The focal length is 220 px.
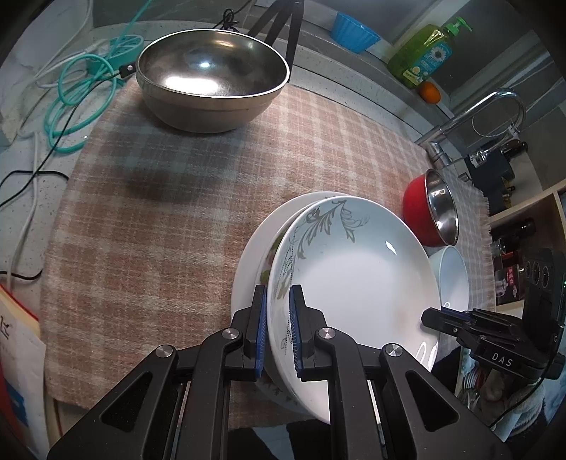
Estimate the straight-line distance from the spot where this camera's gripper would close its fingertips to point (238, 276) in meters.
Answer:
0.030

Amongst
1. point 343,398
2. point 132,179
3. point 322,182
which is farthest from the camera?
point 322,182

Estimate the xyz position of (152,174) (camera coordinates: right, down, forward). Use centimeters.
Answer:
(-11.2, -5.4, 16.4)

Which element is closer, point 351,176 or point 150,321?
point 150,321

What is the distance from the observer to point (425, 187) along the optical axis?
0.715ft

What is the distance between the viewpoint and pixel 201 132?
6.74 inches

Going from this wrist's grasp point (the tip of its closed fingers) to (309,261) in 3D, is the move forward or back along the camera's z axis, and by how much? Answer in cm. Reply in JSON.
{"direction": "forward", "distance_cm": 2.8}

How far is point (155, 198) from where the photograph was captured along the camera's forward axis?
0.161 metres

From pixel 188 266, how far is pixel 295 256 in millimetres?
83

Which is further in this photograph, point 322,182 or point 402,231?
point 322,182

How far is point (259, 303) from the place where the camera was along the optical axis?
0.099 metres

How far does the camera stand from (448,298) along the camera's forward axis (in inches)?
9.02

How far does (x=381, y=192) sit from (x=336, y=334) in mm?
244

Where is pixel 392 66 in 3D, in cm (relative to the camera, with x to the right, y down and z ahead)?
(28.8, -42.8, 37.3)

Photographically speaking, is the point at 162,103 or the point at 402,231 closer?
the point at 162,103

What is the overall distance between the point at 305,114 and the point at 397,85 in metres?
0.352

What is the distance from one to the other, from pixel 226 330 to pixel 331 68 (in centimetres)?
50.7

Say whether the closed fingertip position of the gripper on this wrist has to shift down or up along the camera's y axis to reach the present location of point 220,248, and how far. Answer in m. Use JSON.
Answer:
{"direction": "up", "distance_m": 0.024}

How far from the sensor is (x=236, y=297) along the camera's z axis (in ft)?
0.448

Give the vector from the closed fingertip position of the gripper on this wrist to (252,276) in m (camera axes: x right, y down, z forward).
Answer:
(-0.018, -0.007, 0.012)

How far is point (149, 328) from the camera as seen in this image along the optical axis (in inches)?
5.21

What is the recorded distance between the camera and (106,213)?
0.457ft

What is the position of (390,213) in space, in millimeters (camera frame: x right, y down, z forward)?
(102, -20, 180)

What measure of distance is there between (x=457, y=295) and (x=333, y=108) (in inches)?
13.38

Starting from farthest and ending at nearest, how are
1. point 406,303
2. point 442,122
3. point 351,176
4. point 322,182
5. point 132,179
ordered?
point 442,122
point 351,176
point 322,182
point 406,303
point 132,179

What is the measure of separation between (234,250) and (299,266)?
5.6 cm

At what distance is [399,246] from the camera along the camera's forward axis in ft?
0.620
